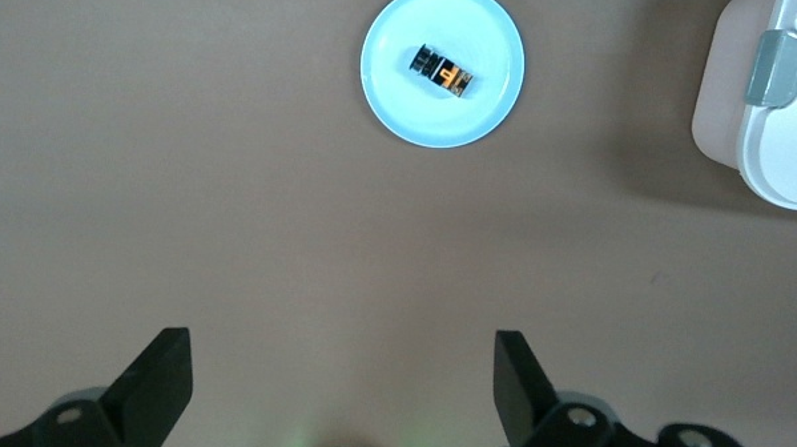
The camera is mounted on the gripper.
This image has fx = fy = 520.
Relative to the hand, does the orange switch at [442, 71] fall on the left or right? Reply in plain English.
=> The lateral correction needed for the orange switch at [442, 71] is to the right.
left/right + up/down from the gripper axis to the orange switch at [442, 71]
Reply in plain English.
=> Aligning the claw with the orange switch at [442, 71] in the gripper frame takes 8.3 centimeters to the right and 12.9 centimeters up.
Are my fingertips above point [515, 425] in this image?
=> Yes.
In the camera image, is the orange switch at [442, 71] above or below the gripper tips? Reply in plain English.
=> In the camera image, the orange switch at [442, 71] is above the gripper tips.
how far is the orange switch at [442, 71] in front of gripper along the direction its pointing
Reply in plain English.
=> In the pointing direction, the distance still to close between the jaws and the orange switch at [442, 71] is 41.9 centimeters.
